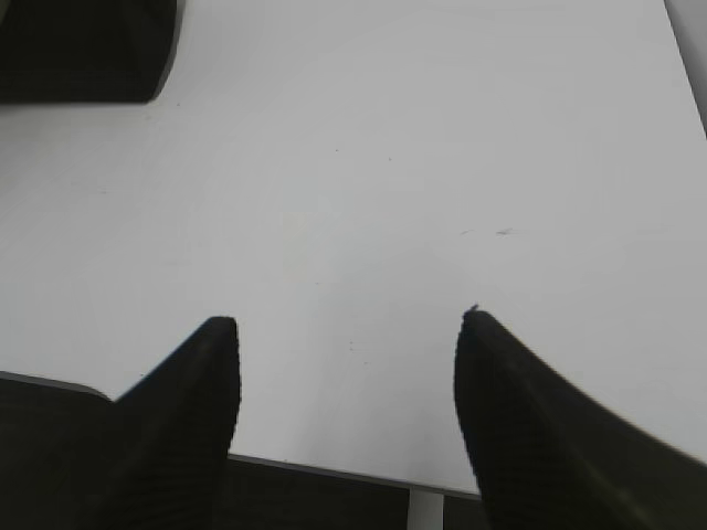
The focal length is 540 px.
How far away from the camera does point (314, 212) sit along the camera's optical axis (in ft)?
1.255

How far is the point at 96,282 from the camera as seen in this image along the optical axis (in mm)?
352

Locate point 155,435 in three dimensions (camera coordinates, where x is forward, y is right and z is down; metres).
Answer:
(0.075, -0.027, 0.026)

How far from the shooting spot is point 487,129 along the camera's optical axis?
0.427 metres

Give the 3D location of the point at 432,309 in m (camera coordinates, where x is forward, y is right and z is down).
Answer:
(0.345, 0.049, 0.041)

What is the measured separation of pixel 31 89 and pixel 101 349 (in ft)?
0.753

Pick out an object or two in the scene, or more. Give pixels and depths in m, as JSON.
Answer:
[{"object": "bag", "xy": [83, 45], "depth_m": 0.406}]

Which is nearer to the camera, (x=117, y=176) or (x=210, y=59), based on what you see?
(x=117, y=176)

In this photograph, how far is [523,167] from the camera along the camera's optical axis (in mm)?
407

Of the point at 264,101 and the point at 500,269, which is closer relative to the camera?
the point at 500,269

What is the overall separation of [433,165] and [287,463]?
231mm

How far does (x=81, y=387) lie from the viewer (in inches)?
12.41

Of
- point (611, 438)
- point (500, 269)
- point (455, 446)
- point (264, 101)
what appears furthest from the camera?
point (264, 101)

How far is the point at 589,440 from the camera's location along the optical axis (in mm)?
73

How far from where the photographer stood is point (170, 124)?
0.423 metres

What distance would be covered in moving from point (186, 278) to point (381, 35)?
0.278m

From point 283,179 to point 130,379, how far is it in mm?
169

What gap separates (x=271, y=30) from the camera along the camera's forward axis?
1.579 ft
